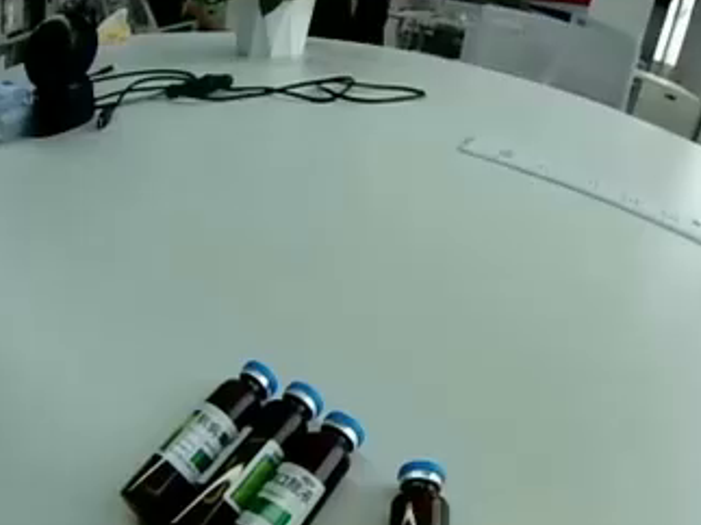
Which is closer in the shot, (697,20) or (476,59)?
(476,59)

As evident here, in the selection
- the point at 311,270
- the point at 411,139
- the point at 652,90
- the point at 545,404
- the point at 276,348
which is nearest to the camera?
the point at 545,404

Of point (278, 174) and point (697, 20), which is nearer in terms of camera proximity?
point (278, 174)

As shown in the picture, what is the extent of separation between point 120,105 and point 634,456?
0.624 meters

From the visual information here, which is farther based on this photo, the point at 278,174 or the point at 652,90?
the point at 652,90

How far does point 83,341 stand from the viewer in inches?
7.28

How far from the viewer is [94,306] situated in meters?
0.205

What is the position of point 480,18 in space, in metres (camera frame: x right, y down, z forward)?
(0.327, -0.697, 1.115)

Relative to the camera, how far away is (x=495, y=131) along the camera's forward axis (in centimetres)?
48.6

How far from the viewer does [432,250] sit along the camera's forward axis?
261 mm

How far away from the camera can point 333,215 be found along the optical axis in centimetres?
28.6

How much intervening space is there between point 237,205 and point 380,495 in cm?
21.3

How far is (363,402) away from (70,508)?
11.9cm

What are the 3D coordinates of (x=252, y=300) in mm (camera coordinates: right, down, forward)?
(-47, 17, 214)

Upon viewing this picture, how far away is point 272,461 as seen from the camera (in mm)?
128

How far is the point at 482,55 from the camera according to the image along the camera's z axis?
114.3cm

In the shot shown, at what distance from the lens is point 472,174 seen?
36.6 centimetres

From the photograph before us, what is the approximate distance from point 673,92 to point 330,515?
2970 millimetres

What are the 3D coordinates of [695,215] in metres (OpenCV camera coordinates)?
(0.347, -0.061, 0.371)

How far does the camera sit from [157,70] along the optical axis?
692 millimetres

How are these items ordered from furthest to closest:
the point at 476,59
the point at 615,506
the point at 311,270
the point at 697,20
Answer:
the point at 697,20 > the point at 476,59 > the point at 311,270 > the point at 615,506

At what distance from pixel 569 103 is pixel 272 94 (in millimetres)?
536

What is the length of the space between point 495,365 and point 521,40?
46.32 inches
